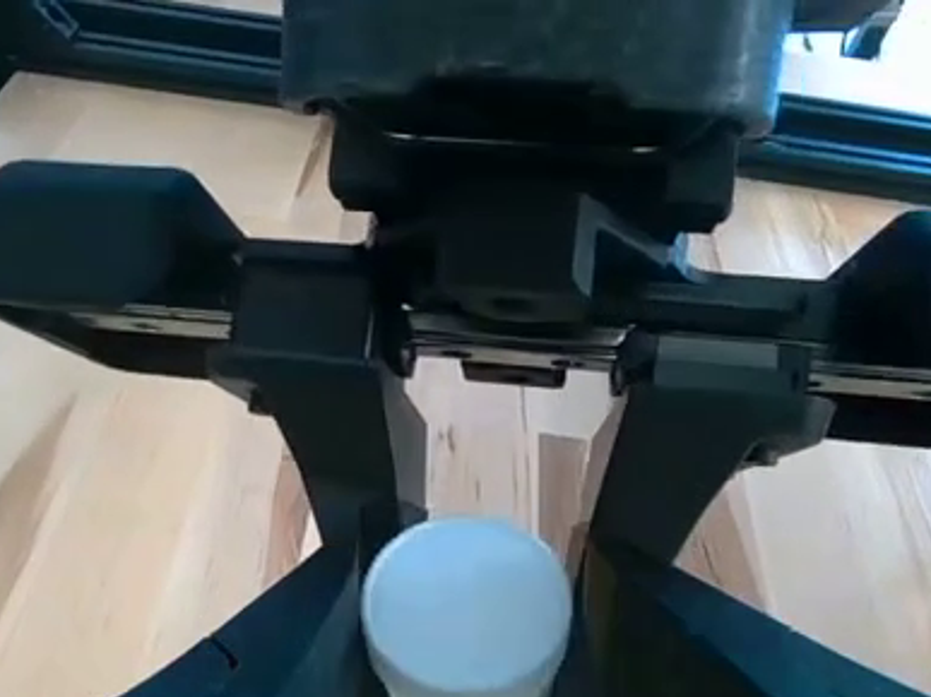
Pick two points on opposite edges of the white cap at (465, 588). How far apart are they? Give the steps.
Real size ≈ 2.2 cm
Edges: (465, 517), (465, 695)
Apparent size = 695 − 517 = 178 px
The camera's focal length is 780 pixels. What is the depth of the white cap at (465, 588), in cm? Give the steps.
Depth = focal length × real size ÷ apparent size = 780 × 2.2 ÷ 178 = 9.6 cm
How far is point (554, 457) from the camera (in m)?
0.32
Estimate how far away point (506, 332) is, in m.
0.12
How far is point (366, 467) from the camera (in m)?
0.12
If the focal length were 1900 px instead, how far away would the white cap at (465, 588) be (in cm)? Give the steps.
Depth = focal length × real size ÷ apparent size = 1900 × 2.2 ÷ 178 = 23.5 cm
